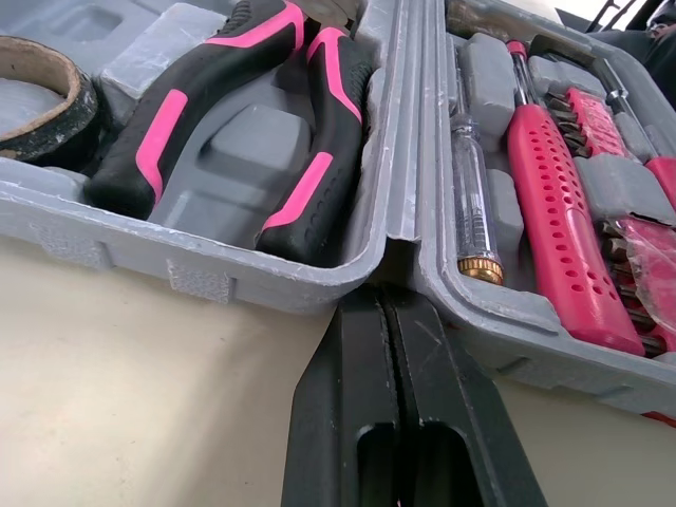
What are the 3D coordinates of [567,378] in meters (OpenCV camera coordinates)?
(0.052, 0.028, 0.094)

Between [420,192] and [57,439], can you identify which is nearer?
[57,439]

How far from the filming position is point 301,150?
4.35 inches

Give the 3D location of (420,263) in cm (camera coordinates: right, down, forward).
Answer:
(1.6, 0.2, 8.3)

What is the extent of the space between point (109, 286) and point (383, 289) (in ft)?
0.202

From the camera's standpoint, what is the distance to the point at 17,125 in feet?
0.291

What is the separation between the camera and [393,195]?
0.310ft

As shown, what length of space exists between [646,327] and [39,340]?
0.140 metres

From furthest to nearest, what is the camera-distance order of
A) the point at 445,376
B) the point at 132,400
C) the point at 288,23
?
the point at 288,23
the point at 132,400
the point at 445,376

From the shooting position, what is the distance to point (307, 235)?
83 mm

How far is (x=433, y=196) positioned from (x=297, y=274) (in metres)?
0.042

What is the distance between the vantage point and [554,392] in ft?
0.354

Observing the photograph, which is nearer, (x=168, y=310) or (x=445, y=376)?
(x=445, y=376)

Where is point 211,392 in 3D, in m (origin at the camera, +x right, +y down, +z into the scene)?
(-0.027, 0.029, 0.087)

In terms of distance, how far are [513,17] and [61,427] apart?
23.8 centimetres

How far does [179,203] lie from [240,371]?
0.138ft

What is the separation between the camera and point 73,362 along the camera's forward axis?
8.4cm

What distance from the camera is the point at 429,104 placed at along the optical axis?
12.6 cm

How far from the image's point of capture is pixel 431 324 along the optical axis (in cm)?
7.3

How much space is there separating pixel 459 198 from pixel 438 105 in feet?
0.106

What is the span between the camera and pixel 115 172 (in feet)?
0.249

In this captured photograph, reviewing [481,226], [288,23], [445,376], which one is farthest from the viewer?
[288,23]

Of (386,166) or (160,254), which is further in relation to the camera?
(386,166)
